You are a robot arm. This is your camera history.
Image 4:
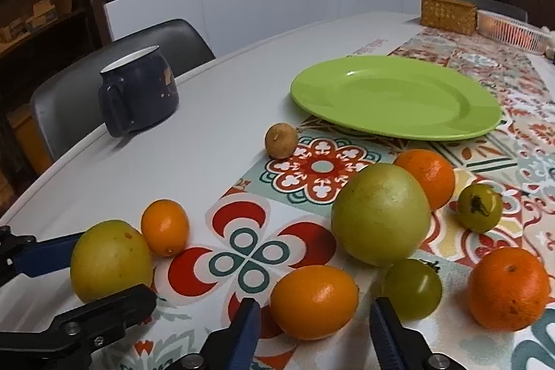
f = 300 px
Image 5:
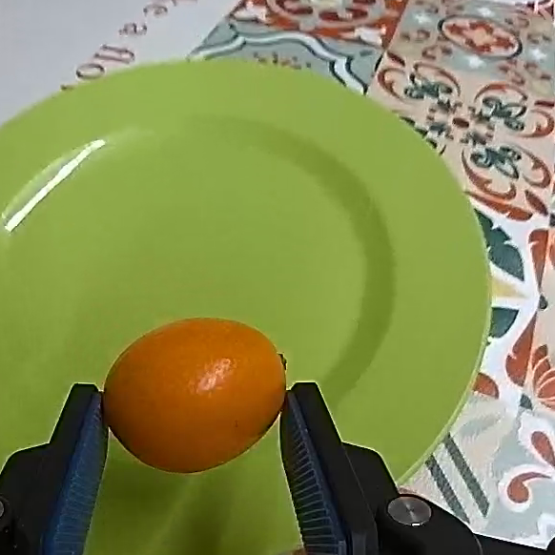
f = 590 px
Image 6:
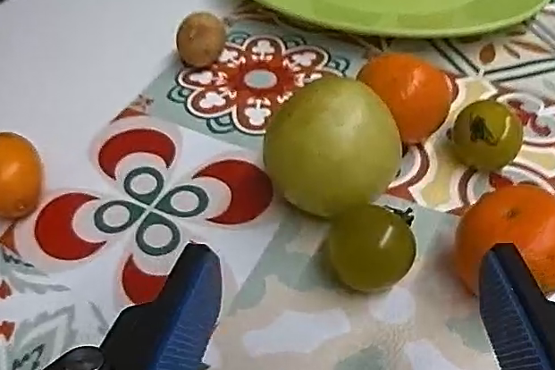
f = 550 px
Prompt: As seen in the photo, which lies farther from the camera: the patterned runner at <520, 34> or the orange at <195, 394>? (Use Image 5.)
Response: Of the patterned runner at <520, 34> and the orange at <195, 394>, the camera is farther from the patterned runner.

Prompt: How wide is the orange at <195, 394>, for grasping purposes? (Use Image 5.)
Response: For the orange at <195, 394>, the width is 37 millimetres.

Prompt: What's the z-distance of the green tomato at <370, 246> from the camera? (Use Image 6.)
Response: The green tomato at <370, 246> appears at a camera distance of 171 millimetres.

